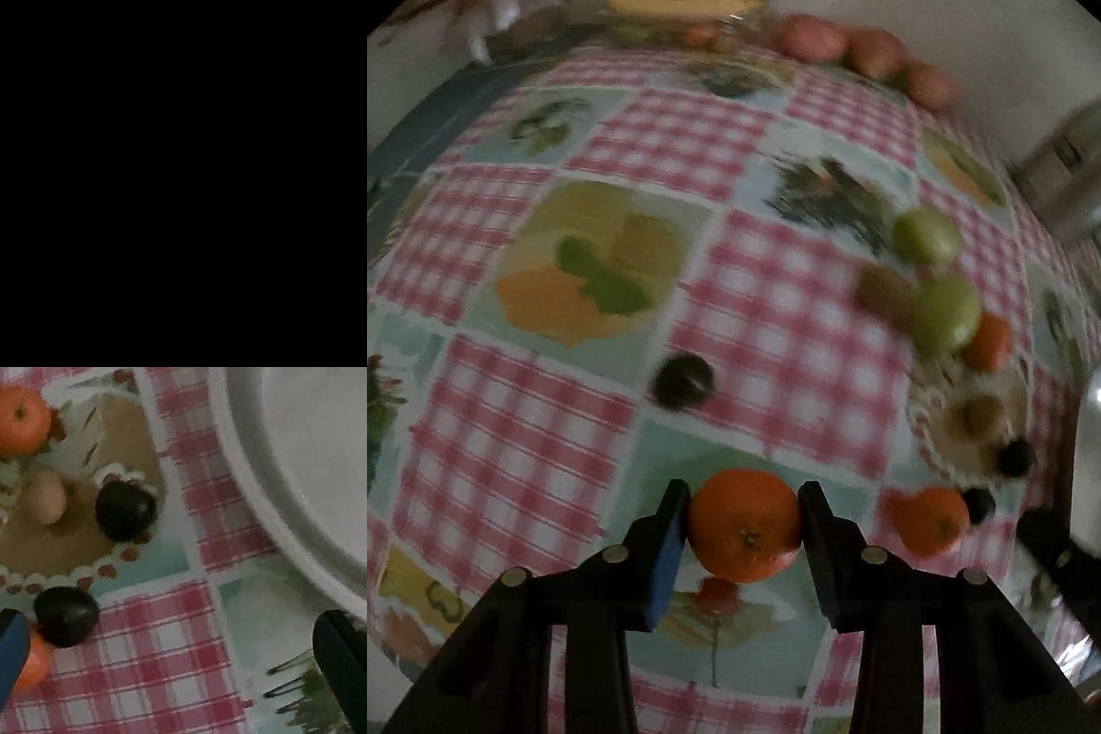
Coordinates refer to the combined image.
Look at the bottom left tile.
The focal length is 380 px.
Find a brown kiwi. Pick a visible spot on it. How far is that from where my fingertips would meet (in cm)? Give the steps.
Where the fingertips would meet: pixel (172, 614), depth: about 12.9 cm
Brown kiwi: pixel (46, 496), depth: about 16.5 cm
Forward = object depth - fingertip depth = 16.5 - 12.9 = 3.6 cm
Right of the fingertips: about -5.6 cm
Down from the fingertips: about -4.3 cm
Straight-line distance = sqrt(forward^2 + right^2 + down^2) = sqrt(3.6^2 + (-5.6)^2 + (-4.3)^2) = 7.9 cm
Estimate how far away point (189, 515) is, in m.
0.178
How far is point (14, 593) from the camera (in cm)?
17.7
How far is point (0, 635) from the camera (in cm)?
9.2
